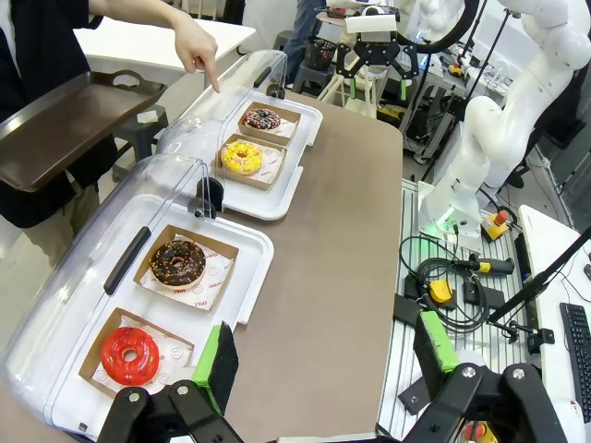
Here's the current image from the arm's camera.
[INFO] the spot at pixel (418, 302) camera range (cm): 78
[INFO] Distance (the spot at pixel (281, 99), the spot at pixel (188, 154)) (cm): 51
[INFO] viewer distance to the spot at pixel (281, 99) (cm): 92
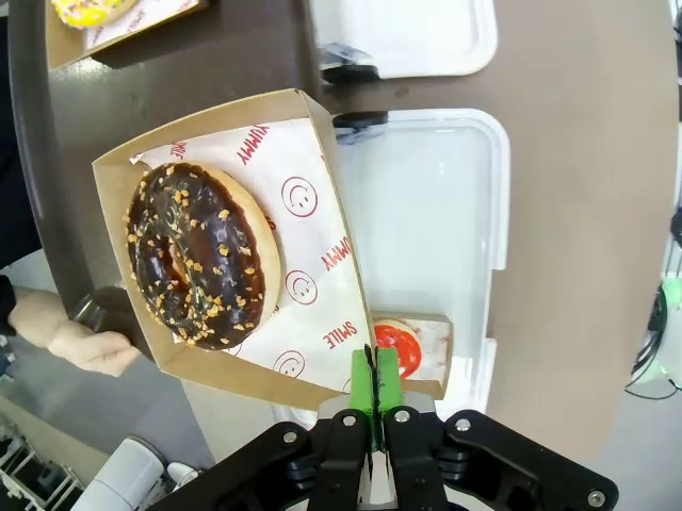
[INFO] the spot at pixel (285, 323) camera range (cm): 18
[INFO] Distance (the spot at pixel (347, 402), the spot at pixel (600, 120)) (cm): 42
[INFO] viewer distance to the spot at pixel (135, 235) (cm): 17
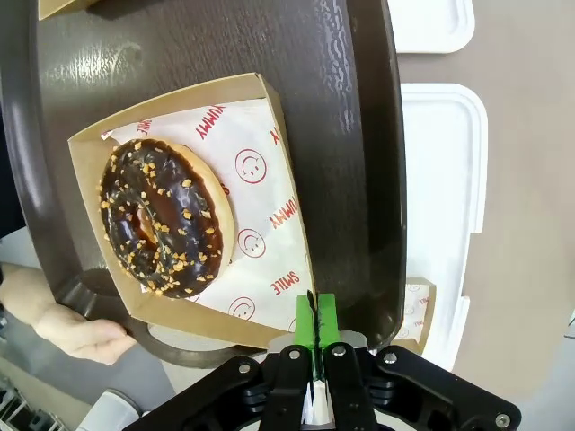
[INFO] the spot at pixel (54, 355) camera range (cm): 238
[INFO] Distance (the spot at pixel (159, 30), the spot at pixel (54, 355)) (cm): 342
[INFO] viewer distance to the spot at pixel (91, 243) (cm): 23
